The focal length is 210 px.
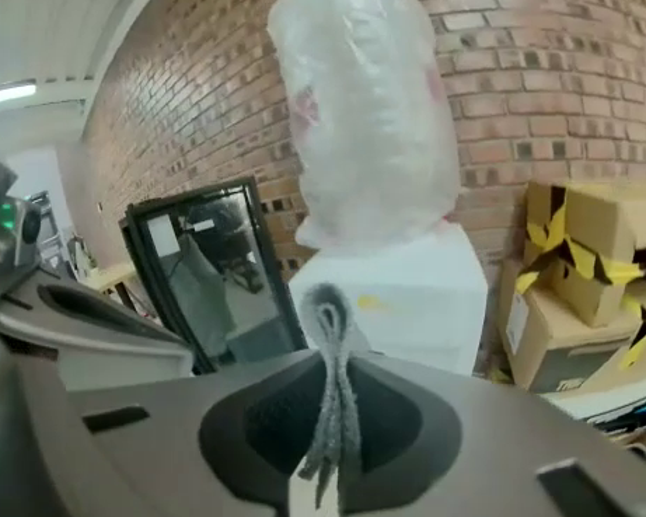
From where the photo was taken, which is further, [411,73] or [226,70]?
[226,70]

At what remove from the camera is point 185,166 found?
0.84m

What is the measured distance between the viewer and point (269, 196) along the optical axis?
0.70 meters

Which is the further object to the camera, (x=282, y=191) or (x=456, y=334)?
(x=282, y=191)

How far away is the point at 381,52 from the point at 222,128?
2.298 feet

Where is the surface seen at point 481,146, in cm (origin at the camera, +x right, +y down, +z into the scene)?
(37.5, -26.5, 38.7)

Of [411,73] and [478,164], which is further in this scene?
[478,164]

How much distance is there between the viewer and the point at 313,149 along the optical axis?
0.28 m

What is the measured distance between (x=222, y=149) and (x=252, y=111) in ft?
0.67

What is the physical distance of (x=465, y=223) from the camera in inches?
18.74

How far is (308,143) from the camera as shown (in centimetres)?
28.3

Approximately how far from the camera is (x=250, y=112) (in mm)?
600

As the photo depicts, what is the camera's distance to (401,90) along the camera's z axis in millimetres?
206

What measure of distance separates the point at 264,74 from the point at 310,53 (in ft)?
1.53

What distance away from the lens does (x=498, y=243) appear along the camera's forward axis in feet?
1.49

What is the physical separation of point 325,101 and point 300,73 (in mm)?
61

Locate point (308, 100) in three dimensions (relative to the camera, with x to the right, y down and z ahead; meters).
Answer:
(-0.022, -0.218, 0.249)

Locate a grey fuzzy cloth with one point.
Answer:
[332, 373]
